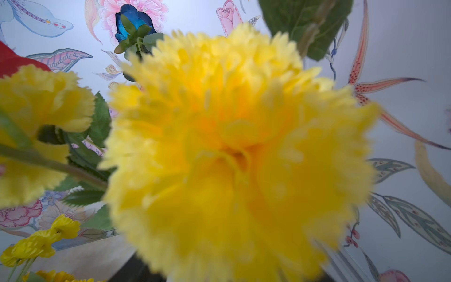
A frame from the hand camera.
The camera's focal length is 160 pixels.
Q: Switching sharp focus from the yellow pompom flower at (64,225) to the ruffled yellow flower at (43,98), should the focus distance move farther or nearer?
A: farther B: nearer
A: B
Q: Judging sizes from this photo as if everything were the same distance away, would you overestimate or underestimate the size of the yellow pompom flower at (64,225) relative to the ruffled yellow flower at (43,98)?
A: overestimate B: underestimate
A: B
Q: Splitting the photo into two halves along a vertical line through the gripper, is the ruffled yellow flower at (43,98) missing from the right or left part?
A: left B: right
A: B
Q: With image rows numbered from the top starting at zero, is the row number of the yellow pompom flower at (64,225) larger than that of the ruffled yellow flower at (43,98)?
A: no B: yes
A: B
